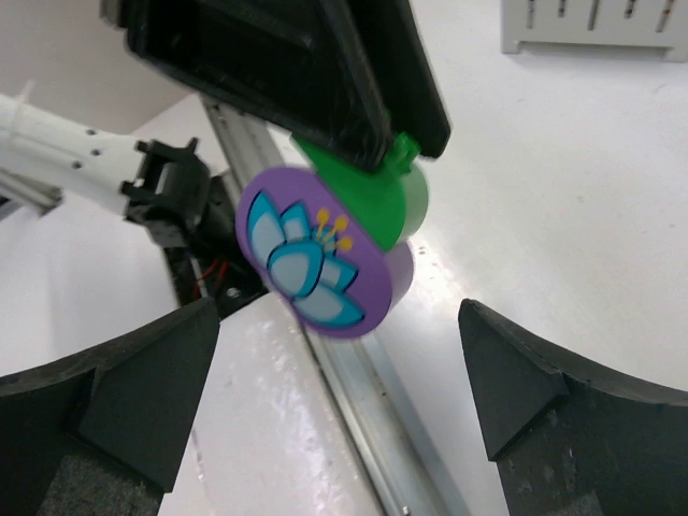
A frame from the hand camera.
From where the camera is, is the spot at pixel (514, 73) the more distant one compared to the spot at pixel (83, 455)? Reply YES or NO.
YES.
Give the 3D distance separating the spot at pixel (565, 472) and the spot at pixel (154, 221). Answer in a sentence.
Going straight from the spot at pixel (565, 472) to the spot at pixel (154, 221) covers 40.8 centimetres.
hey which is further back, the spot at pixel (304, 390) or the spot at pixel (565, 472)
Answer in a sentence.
Out of the spot at pixel (304, 390) and the spot at pixel (565, 472), the one further from the camera is the spot at pixel (304, 390).
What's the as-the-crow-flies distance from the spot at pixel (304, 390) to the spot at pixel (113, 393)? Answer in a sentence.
The Euclidean distance from the spot at pixel (304, 390) to the spot at pixel (113, 393) measures 33.9 centimetres.
